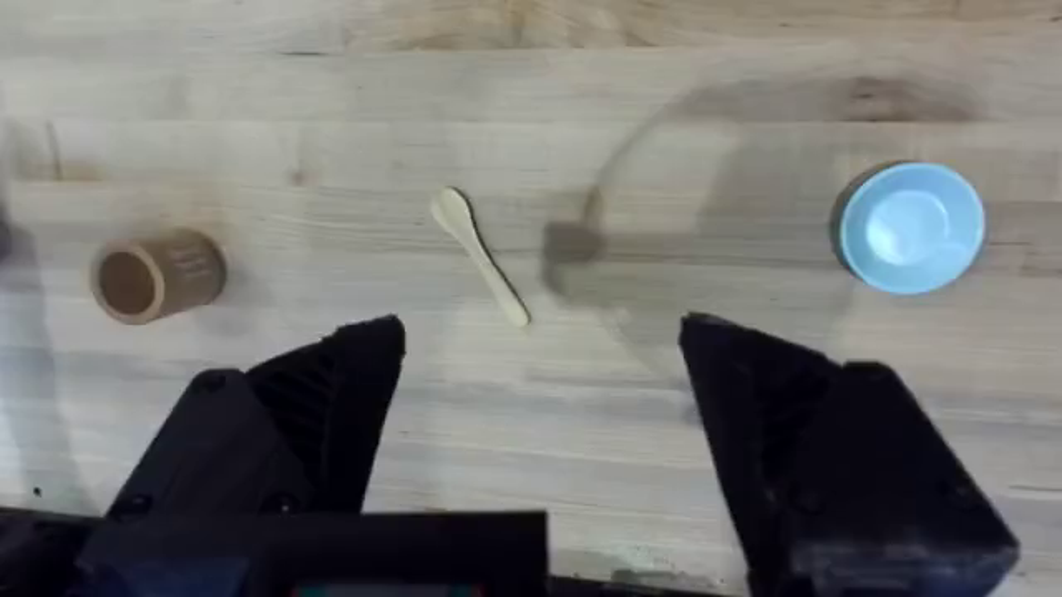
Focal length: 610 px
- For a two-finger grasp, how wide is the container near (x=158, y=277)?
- Something like 5.5 cm.
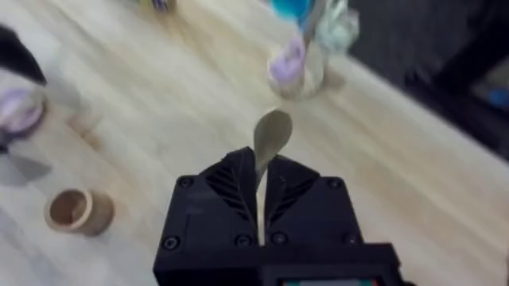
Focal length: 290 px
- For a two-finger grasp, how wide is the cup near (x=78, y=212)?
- Something like 5.6 cm.
